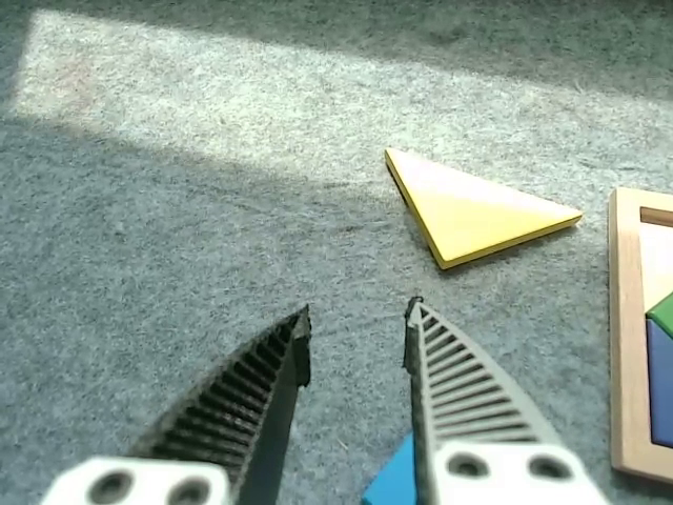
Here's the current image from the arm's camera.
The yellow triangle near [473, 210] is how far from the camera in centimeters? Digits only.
21.3
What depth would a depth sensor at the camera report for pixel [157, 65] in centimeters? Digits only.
28.4
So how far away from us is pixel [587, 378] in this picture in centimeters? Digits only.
18.6
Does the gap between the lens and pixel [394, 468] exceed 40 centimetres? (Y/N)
N
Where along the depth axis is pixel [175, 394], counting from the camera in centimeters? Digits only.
19.1
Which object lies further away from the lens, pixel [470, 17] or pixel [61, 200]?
pixel [470, 17]
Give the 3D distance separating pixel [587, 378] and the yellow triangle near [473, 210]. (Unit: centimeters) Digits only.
8.1
